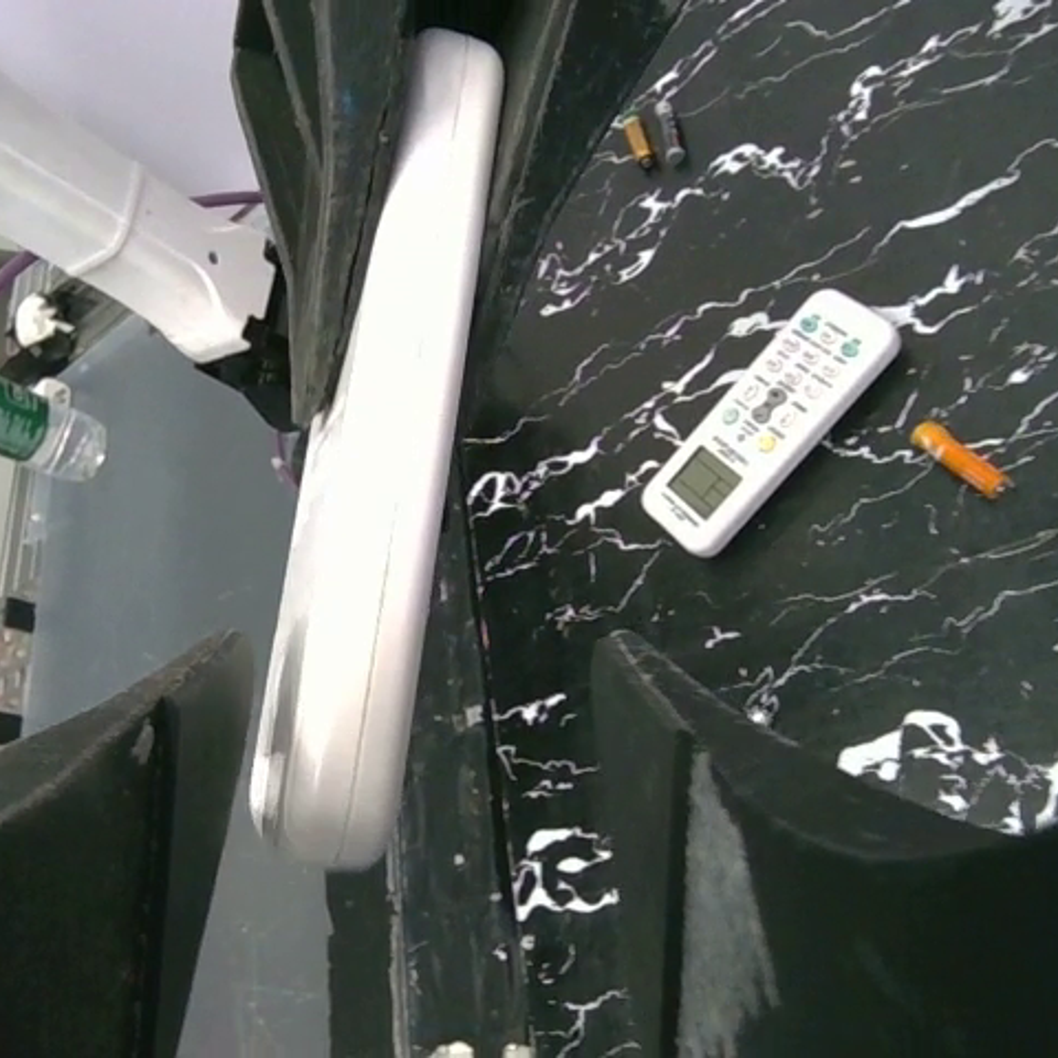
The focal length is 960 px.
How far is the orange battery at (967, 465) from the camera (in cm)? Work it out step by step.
Physical size ≈ 4.1 cm
Edge pixels: (918, 428), (1001, 490)
Size in pixels = √((1001 - 918)² + (490 - 428)²) = 104 px
Distance from the camera = focal length · physical size / size in pixels = 960 · 4.1 / 104 = 37.8 cm
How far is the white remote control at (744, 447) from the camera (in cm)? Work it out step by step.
Physical size ≈ 12.9 cm
Edge pixels: (671, 530), (868, 310)
Size in pixels = √((868 - 671)² + (530 - 310)²) = 295 px
Distance from the camera = focal length · physical size / size in pixels = 960 · 12.9 / 295 = 42.0 cm
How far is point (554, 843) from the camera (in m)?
0.46
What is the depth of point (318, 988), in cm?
52.2
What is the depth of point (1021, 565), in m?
0.37
